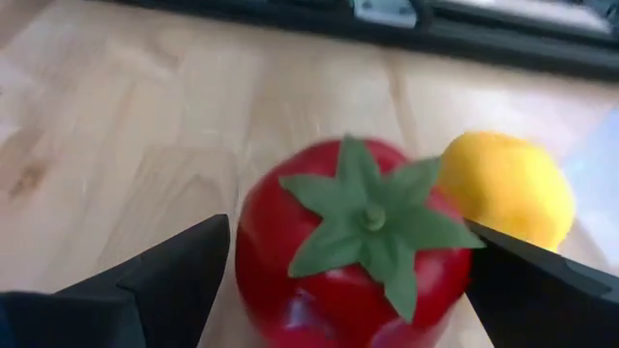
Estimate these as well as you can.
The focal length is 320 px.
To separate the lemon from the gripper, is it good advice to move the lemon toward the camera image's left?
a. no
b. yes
a. no
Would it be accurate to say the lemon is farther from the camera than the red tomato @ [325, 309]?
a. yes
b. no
a. yes
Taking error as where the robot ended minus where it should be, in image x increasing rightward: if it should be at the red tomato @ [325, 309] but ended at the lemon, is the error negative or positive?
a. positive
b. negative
a. positive
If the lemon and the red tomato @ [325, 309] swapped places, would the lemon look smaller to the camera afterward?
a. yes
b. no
b. no
